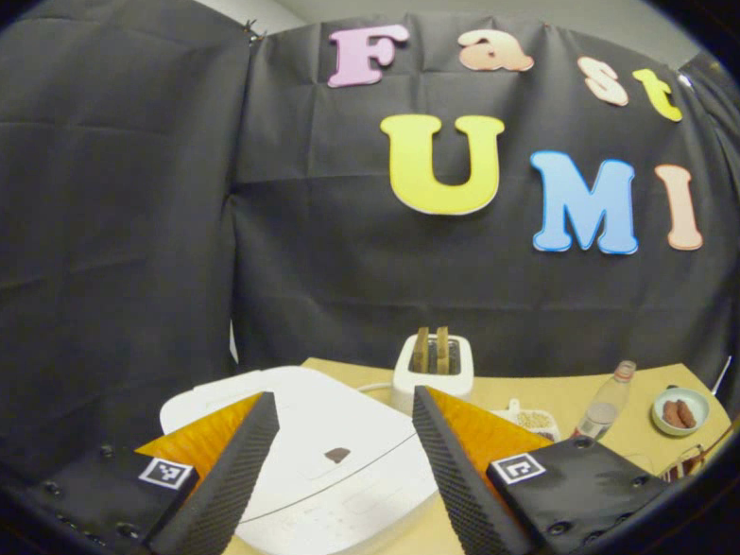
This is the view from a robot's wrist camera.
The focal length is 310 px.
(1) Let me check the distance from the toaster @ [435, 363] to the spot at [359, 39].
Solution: ~122.0 cm
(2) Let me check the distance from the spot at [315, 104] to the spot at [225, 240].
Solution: ~62.5 cm
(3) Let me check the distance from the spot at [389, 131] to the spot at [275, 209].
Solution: ~45.6 cm
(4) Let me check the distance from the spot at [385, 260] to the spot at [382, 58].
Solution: ~79.9 cm
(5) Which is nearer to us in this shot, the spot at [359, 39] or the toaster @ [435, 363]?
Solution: the toaster @ [435, 363]
